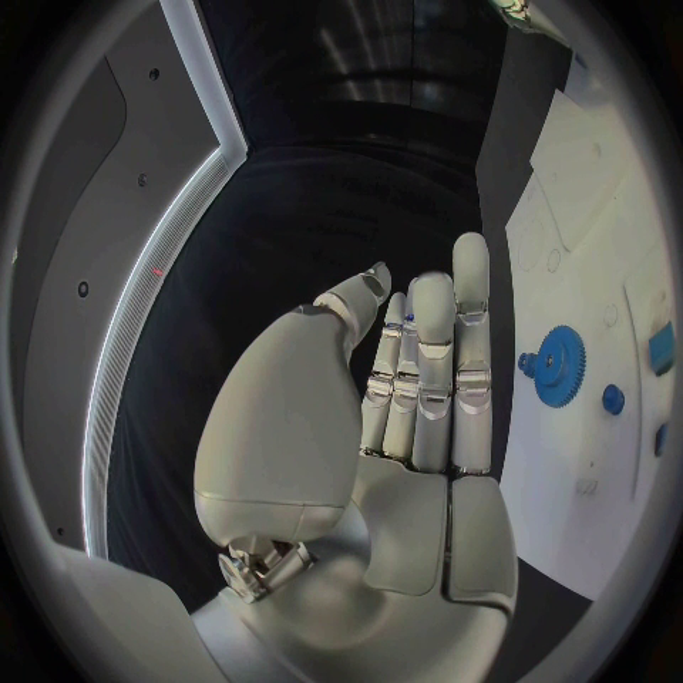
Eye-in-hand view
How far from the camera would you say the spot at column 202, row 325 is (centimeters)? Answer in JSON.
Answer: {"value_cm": 72.6}
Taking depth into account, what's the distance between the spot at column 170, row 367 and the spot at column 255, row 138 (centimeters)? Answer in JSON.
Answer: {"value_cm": 132.9}
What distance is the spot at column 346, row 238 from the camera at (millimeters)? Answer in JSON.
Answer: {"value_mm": 721}
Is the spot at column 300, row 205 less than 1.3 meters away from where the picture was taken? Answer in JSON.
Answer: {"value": true}
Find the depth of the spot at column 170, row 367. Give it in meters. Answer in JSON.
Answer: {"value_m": 0.696}
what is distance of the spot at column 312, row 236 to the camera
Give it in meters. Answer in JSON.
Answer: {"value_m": 0.750}
